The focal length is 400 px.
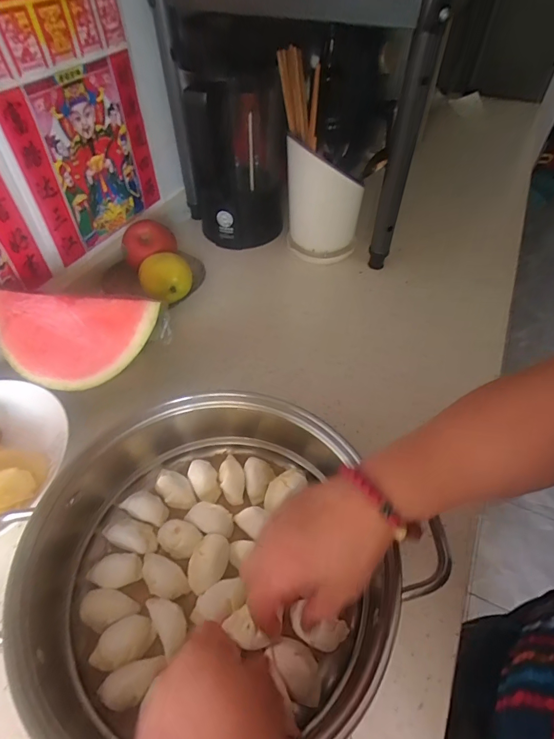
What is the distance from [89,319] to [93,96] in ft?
0.976

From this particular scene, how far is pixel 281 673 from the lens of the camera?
0.299 metres

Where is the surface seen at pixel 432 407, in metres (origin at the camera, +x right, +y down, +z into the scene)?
(0.188, 0.046, 0.484)

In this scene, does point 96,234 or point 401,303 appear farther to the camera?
point 401,303

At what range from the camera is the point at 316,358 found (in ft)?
1.764

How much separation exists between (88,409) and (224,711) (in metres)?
0.393

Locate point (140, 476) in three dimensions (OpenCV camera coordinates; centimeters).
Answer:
(-14.3, 11.1, 41.7)

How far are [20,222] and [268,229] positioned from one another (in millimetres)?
362

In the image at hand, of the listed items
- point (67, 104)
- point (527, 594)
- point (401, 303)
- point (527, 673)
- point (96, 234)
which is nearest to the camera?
point (527, 673)

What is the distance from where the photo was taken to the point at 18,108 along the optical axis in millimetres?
431

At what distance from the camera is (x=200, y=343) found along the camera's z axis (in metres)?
0.549

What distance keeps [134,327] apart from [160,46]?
42.2 centimetres

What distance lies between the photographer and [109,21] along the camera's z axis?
49.2 cm

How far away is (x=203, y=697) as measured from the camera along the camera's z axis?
0.670 feet

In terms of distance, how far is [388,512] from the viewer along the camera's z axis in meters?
0.250

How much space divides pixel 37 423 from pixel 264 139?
1.714 ft

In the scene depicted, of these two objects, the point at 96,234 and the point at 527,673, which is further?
the point at 96,234

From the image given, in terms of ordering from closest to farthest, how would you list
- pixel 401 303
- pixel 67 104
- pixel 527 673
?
pixel 527 673
pixel 67 104
pixel 401 303

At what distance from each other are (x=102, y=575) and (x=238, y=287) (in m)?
0.429

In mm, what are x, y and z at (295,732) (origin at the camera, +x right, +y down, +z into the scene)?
(13, 254, 280)

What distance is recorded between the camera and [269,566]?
0.842 feet

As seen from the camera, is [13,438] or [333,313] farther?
[333,313]

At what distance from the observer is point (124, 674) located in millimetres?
303
